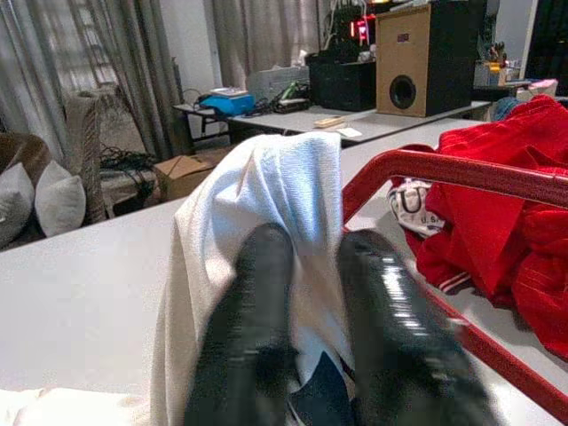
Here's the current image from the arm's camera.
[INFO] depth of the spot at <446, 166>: 3.7 inches.
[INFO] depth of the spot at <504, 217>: 12.9 inches.
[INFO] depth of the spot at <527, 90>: 55.3 inches.
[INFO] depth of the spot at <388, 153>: 3.9 inches.
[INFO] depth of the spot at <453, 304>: 14.6 inches.
